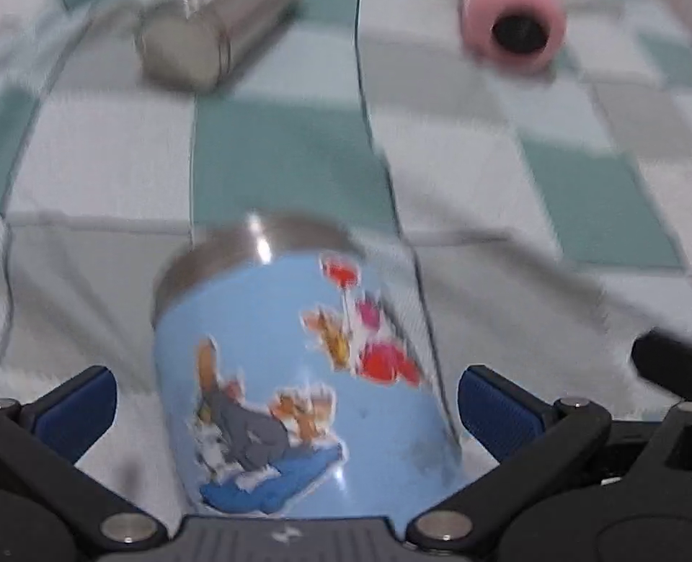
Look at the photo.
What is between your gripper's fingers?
A light blue cup with cartoon stickers
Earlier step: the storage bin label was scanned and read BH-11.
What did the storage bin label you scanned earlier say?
The storage bin label read BH-11.
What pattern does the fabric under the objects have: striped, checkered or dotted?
Checkered
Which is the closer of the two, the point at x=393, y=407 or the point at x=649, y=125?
The point at x=393, y=407 is nearer the lens.
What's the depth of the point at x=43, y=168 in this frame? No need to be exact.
That's 25 centimeters.
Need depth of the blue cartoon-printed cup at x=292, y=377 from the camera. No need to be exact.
13 centimeters from the camera.
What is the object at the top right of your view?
A pink object with a dark round centre
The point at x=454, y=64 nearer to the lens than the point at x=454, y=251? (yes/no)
No
